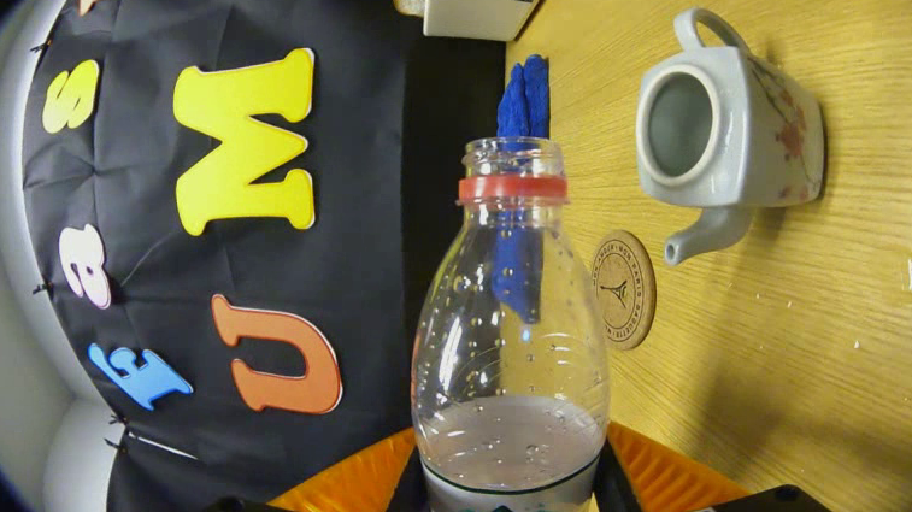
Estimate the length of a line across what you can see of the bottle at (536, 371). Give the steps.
True size ≈ 5.3 cm
Opposite edges: (412, 371), (606, 371)
Apparent size = 606 − 412 = 194 px
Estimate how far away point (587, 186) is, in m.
0.360
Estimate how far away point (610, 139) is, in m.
0.314
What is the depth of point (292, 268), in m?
0.585
